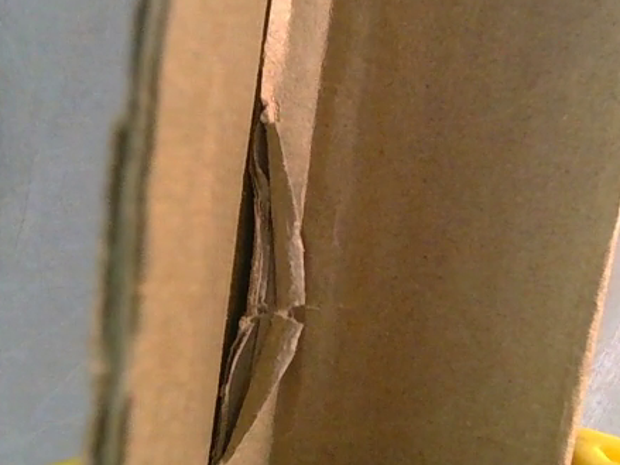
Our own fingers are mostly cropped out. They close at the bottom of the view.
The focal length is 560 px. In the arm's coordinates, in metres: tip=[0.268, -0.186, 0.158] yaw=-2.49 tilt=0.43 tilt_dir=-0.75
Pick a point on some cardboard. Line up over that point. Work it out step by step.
Cardboard: at (438, 119)
Going straight down, the gripper lands at: (373, 459)
Offset right in the picture ≈ 0.011 m
Offset up in the picture ≈ 0.052 m
Picture right, in the arm's axes = (cos(yaw), sin(yaw)) = (cos(-2.49), sin(-2.49)) = (-0.795, -0.606)
Picture up, in the arm's axes = (-sin(yaw), cos(yaw)) = (0.606, -0.795)
Move = offset right * picture right + offset up * picture up = 0.011 * (-0.795, -0.606) + 0.052 * (0.606, -0.795) = (0.023, -0.048) m
Target = tip + move = (0.268, -0.186) + (0.023, -0.048) = (0.291, -0.234) m
Length of the move = sqrt(0.023^2 + (-0.048)^2) = 0.053 m
Lined up to begin with (within 0.02 m)? 0.053 >= 0.02, so no
